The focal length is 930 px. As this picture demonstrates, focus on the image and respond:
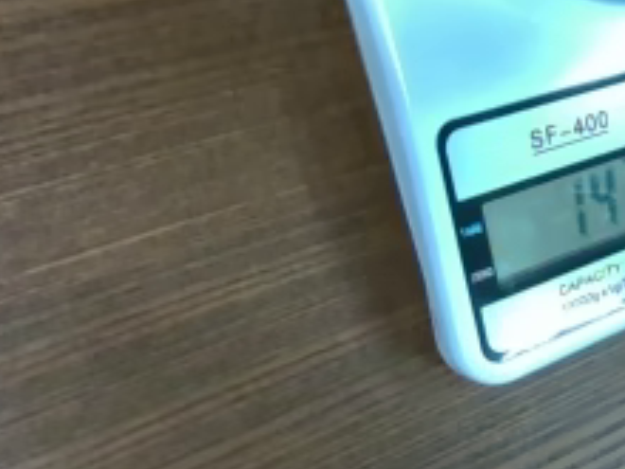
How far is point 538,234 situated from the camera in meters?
0.202

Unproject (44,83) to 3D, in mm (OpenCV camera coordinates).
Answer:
(-48, -28, 192)

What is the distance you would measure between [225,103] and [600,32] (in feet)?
0.273

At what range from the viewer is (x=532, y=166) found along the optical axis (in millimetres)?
200

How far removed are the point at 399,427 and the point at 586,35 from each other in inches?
3.91

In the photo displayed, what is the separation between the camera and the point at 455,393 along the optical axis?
21.8cm

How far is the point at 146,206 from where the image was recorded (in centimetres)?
19.8

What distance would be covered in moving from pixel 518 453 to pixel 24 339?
11.3 centimetres

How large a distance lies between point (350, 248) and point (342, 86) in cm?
3.6

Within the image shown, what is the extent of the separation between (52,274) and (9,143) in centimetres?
2.5

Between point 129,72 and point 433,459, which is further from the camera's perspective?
point 433,459

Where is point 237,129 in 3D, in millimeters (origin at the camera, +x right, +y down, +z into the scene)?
(-14, -22, 203)

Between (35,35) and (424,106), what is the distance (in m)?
0.074

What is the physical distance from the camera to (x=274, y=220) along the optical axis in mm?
205

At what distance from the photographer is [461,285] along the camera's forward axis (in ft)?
0.647

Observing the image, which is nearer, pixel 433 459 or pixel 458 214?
pixel 458 214

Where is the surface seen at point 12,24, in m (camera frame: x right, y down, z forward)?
(-0.053, -0.039, 0.191)

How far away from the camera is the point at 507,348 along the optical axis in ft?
0.666

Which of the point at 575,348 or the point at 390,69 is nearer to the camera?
the point at 390,69

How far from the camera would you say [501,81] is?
0.638ft

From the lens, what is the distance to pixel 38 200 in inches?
7.58
